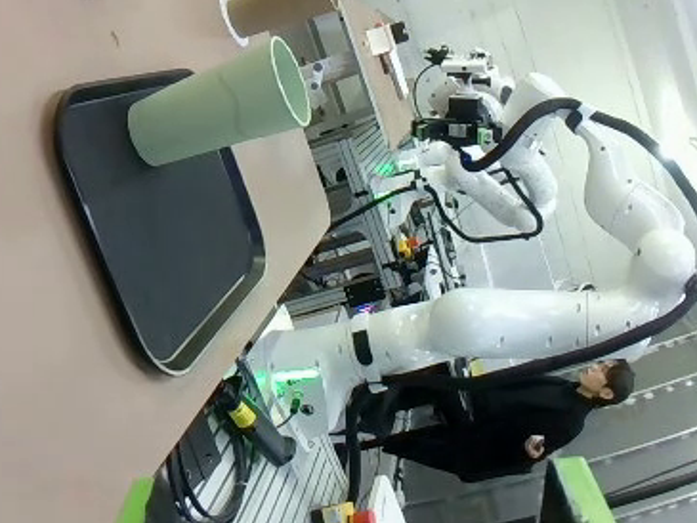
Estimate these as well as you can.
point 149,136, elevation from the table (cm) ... 2.6
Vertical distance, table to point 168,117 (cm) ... 5.2
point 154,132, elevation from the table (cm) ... 3.2
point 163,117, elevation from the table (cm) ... 4.7
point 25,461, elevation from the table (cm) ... 0.0
